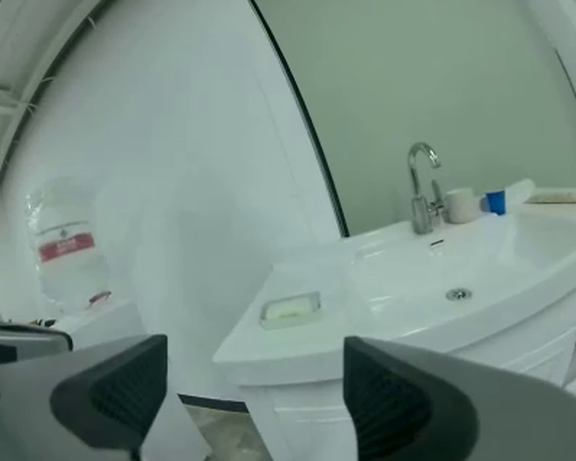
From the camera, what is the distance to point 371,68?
30.62 inches

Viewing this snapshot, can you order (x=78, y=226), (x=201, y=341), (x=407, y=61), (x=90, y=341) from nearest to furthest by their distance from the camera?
(x=90, y=341)
(x=78, y=226)
(x=407, y=61)
(x=201, y=341)

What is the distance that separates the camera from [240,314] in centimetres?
86.9

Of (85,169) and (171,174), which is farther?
(85,169)

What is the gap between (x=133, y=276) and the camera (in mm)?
980

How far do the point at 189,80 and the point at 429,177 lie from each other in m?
1.069

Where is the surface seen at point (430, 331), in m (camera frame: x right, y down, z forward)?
(0.184, 0.125, 0.245)

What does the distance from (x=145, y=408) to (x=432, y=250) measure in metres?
0.710

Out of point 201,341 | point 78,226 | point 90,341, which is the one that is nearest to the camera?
point 90,341

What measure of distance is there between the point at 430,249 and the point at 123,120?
56.65 inches

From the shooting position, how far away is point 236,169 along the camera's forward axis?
78.7 cm

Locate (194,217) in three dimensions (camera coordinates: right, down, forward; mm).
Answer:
(-390, -55, 851)

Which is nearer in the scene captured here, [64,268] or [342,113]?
[64,268]

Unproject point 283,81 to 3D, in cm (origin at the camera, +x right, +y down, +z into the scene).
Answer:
(0.1, -54.0, 70.6)

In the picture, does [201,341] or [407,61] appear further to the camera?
[201,341]

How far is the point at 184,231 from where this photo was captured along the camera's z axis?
87.0cm

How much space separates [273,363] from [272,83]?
84.9 centimetres

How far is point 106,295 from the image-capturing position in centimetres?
61.1

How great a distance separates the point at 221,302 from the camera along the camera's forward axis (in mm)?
881

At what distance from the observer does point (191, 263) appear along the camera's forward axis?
88.4 cm

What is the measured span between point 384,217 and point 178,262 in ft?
2.951

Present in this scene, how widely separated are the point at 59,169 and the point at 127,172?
2.883 ft

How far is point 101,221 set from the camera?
0.986 meters
